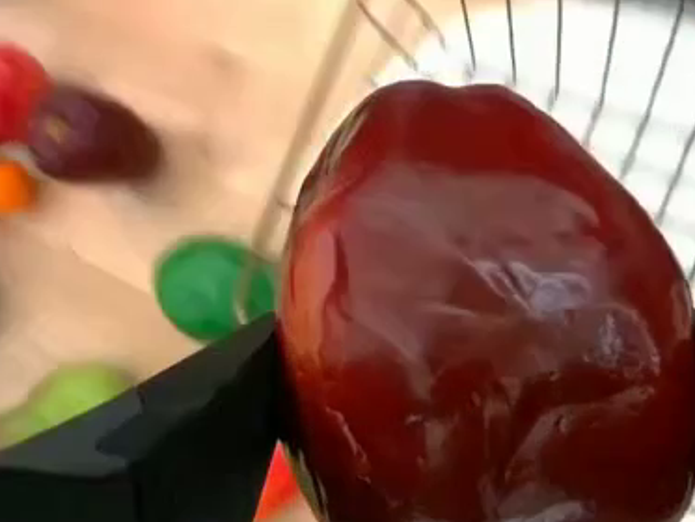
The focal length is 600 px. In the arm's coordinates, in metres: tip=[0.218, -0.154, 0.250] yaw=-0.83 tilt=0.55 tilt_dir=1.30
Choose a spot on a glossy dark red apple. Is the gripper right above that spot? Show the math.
Glossy dark red apple: at (489, 321)
Going straight down, the gripper lands at: (476, 333)
Error right in the picture ≈ 0.009 m
Error up in the picture ≈ 0.004 m
Picture right, in the arm's axes = (cos(yaw), sin(yaw)) = (cos(-0.83), sin(-0.83)) = (0.675, -0.738)
Picture up, in the arm's axes = (-sin(yaw), cos(yaw)) = (0.738, 0.675)
Move = error right * picture right + error up * picture up = 0.009 * (0.675, -0.738) + 0.004 * (0.738, 0.675) = (0.009, -0.004) m
Goal = tip + move = (0.218, -0.154) + (0.009, -0.004) = (0.227, -0.158) m
Distance to move = sqrt(0.009^2 + (-0.004)^2) = 0.010 m
Lined up (within 0.02 m)? 0.010 < 0.02, so yes
